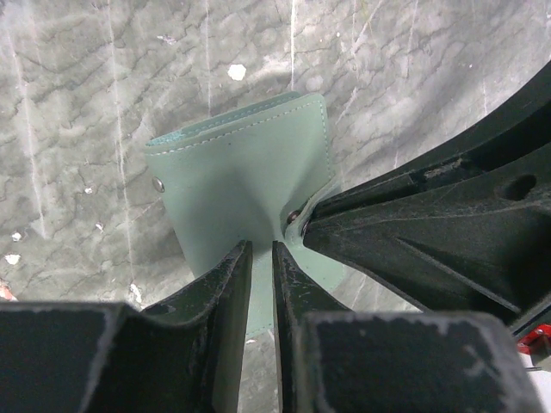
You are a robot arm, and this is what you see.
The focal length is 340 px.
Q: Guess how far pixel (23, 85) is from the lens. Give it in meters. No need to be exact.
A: 0.11 meters
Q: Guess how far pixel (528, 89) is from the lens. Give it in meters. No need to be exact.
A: 0.11 meters
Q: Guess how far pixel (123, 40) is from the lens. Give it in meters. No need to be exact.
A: 0.12 meters
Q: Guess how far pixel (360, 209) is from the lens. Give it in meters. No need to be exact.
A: 0.13 meters
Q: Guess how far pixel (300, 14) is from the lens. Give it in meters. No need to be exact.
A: 0.15 meters
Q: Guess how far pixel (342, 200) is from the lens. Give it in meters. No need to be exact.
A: 0.14 meters
